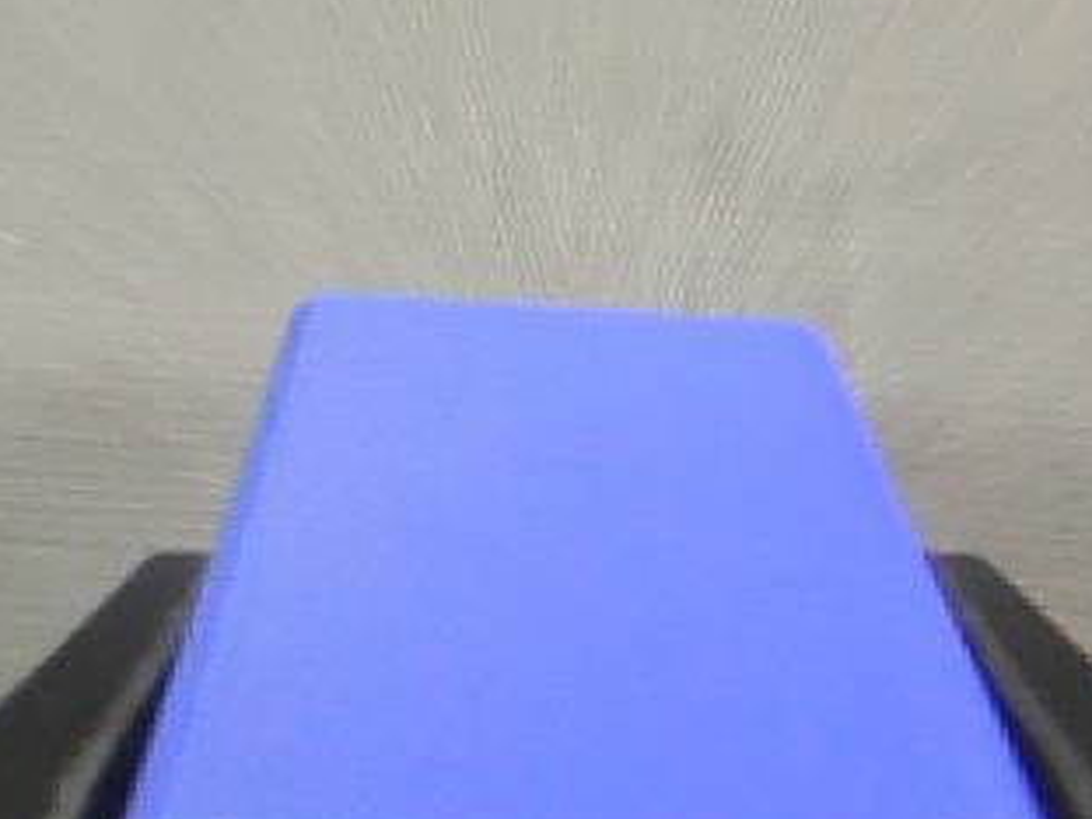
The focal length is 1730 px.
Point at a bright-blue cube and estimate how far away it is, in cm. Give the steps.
Pixel: (586, 806)
Opposite edges: (159, 722), (1002, 722)
Size in the image = 1002 - 159 = 843 px
Physical size ≈ 4.3 cm
Depth = focal length · physical size / size in the image = 1730 · 4.3 / 843 = 8.8 cm
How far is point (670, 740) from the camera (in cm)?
8.8
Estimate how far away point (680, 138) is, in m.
0.287
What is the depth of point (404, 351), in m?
0.133
